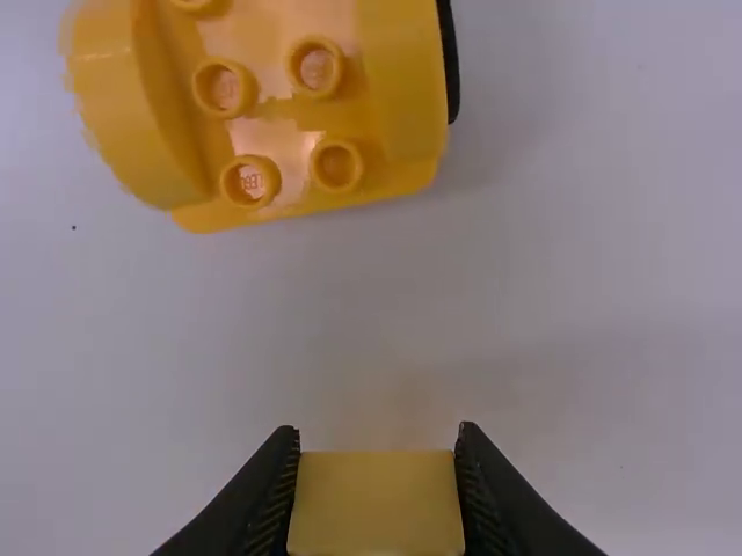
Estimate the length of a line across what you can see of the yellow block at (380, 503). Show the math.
Real size: about 3.0 cm
Edges: (295, 503), (458, 503)
Size in the image = 458 - 295 = 163 px
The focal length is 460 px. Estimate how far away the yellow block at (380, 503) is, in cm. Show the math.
Depth = focal length * real size / size in the image = 460 * 3.0 / 163 = 8.5 cm
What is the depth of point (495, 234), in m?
0.10
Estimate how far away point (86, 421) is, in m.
0.12
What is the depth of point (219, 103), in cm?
7.5
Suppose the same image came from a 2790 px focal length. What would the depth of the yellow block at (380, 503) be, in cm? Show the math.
Depth = focal length * real size / size in the image = 2790 * 3.0 / 163 = 51.3 cm
